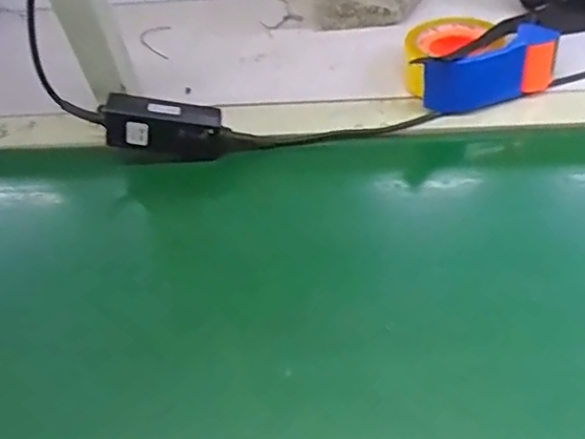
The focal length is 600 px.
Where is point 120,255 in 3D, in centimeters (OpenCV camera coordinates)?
(-20.6, 4.3, 72.1)

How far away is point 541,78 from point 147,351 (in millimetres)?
573

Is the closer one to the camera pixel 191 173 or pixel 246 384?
pixel 191 173

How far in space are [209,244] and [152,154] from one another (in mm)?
148

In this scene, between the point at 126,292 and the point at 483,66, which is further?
the point at 126,292

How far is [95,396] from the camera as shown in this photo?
2.496 feet

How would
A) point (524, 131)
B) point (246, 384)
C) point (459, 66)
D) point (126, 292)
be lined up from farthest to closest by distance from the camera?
point (246, 384), point (126, 292), point (524, 131), point (459, 66)

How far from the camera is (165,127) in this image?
2.001ft

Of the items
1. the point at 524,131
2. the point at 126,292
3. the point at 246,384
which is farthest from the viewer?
the point at 246,384

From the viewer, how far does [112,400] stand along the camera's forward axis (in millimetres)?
774

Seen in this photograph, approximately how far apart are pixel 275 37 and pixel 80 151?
0.297 m

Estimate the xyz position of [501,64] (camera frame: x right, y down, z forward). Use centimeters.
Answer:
(21.7, -16.1, 61.5)

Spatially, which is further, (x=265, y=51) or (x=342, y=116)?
(x=265, y=51)

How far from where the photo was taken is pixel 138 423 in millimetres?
793

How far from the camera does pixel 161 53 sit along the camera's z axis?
0.814 meters

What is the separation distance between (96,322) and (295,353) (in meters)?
0.280

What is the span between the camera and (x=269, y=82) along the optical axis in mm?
727

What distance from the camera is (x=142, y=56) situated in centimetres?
80.7

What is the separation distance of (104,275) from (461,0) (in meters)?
0.586

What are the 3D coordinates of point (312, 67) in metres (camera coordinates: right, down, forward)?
(0.024, -0.181, 0.715)

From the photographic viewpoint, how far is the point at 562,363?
0.818 metres

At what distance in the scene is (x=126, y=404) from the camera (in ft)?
2.571

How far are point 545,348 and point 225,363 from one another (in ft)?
1.459
